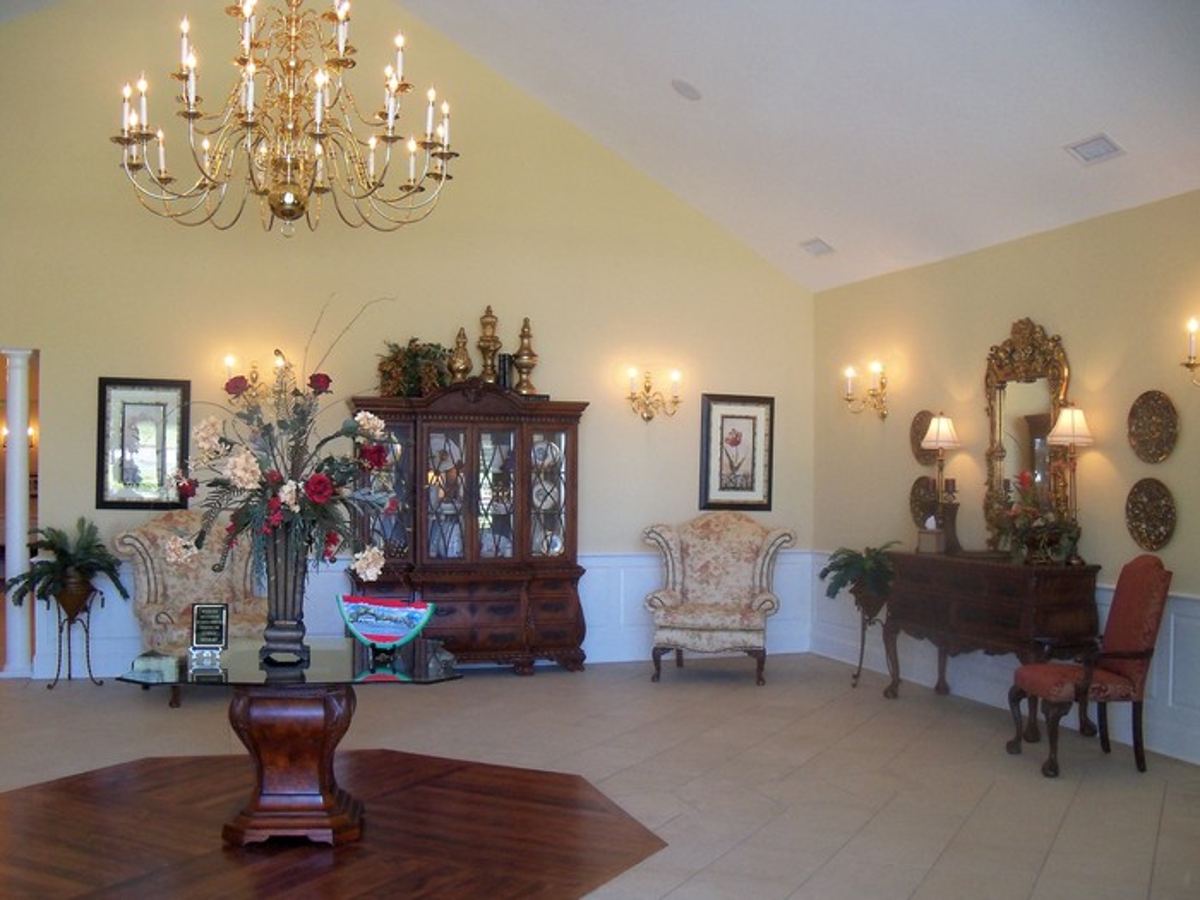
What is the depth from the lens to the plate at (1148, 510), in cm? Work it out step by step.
Edge pixels: (1151, 477), (1151, 552)
Actual span across the view ≈ 40.5 cm
Span in the image = 552 − 477 = 75 px
Focal length ≈ 1210 px
Depth = focal length × actual span ÷ span in the image = 1210 × 40.5 ÷ 75 = 653.4 cm
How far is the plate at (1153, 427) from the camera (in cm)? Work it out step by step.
Edge pixels: (1153, 389), (1153, 464)
Actual span across the view ≈ 39.7 cm
Span in the image = 464 − 389 = 75 px
Depth = focal length × actual span ÷ span in the image = 1210 × 39.7 ÷ 75 = 640.5 cm
